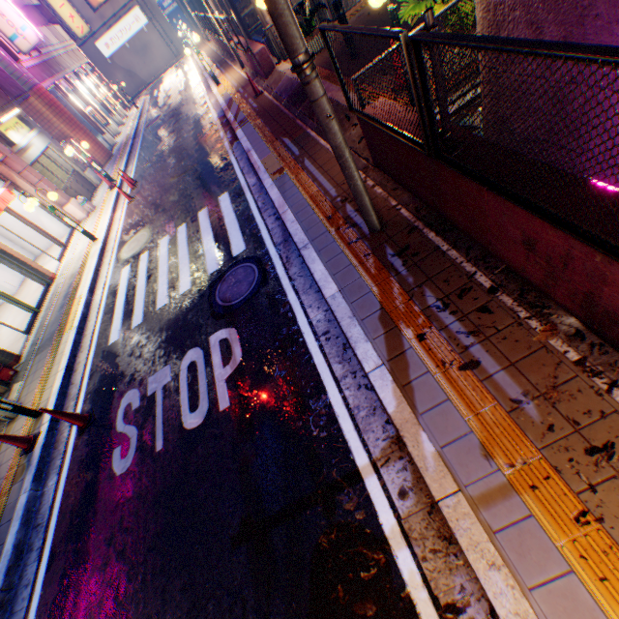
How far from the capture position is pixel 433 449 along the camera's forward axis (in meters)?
2.89

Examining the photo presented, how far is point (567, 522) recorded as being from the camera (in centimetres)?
225

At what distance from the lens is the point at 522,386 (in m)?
2.83

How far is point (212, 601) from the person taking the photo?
329 cm

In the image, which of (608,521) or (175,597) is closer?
(608,521)

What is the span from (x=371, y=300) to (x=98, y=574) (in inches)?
203

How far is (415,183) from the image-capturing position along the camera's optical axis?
14.5 feet

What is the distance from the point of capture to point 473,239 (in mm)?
3809

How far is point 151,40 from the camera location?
34.7m

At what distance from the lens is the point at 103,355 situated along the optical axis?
724 centimetres

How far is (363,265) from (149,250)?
7460 millimetres

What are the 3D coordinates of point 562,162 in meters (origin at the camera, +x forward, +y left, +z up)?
(4.10, -3.35, 1.95)

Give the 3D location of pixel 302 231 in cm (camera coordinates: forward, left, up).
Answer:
(577, 14, 145)

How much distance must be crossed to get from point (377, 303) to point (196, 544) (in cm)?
368

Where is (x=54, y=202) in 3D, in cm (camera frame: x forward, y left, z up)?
(1352, 1114, 467)

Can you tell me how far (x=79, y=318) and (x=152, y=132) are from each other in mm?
16597

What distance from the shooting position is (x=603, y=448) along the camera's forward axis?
237 centimetres

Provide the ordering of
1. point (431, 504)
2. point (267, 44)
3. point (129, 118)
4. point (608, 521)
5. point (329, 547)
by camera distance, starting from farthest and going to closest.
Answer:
point (267, 44) → point (129, 118) → point (329, 547) → point (431, 504) → point (608, 521)

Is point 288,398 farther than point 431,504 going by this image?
Yes

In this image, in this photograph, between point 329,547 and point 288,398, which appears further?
point 288,398

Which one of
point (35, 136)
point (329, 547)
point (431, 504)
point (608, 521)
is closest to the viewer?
point (608, 521)

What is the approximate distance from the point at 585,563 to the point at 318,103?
4561 mm

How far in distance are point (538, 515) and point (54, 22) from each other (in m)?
40.6
